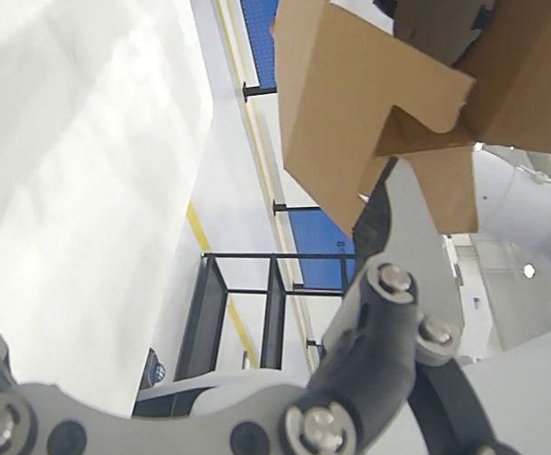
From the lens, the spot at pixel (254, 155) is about 3.79 metres away.
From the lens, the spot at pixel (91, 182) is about 0.33 metres away.
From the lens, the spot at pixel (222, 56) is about 3.02 metres away.
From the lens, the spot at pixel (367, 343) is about 0.08 metres away.
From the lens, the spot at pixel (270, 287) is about 2.22 metres away.
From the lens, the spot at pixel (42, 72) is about 0.26 metres away.
